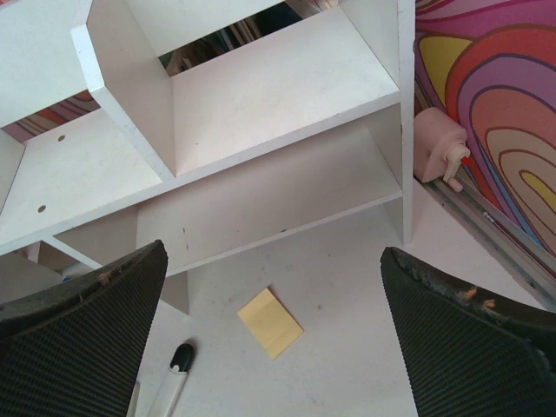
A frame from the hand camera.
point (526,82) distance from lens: 32 centimeters
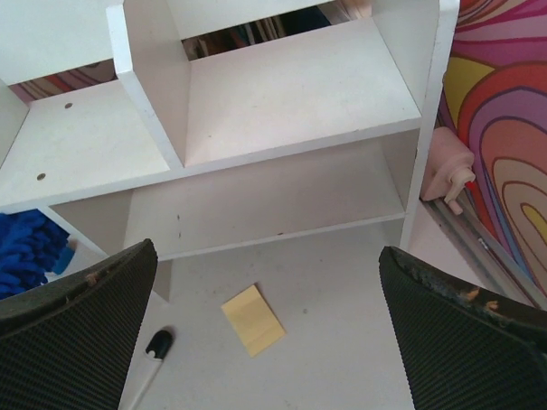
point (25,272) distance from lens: 30 centimeters
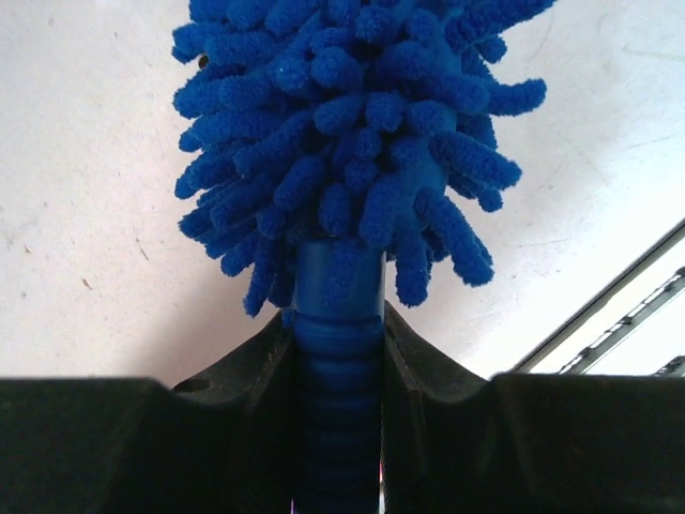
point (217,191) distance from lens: 12 centimeters
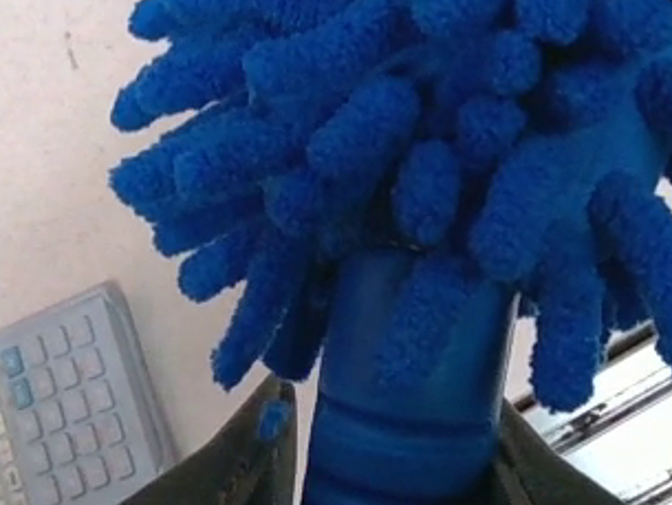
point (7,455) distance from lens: 33 centimeters
